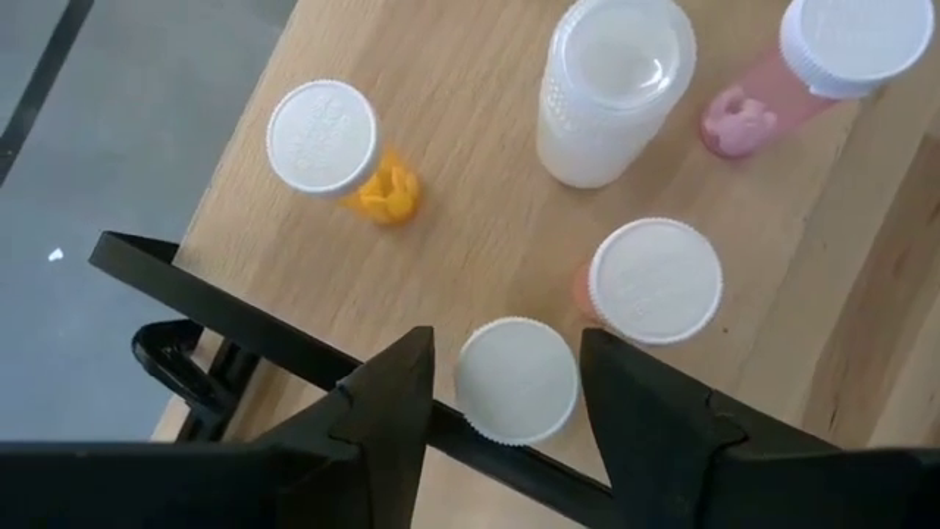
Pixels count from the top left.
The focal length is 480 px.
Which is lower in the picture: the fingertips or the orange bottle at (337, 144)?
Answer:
In the picture, the fingertips appear lower than the orange bottle at (337, 144).
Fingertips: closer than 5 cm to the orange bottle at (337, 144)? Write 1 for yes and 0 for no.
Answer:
0
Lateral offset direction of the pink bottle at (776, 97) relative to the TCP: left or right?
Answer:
With the gripper as reference, the pink bottle at (776, 97) sits to the right.
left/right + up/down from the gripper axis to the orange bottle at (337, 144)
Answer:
The alignment correction needed for the orange bottle at (337, 144) in the gripper's own frame is 4.2 cm left and 4.5 cm up.
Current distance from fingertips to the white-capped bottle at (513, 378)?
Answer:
The distance separating the white-capped bottle at (513, 378) from the fingertips is 1.2 cm.
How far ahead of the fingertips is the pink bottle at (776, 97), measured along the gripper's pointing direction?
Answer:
To be level with the pink bottle at (776, 97), the gripper must still advance 3.4 cm.
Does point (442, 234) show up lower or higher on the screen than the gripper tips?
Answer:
Point (442, 234) is higher in the picture.
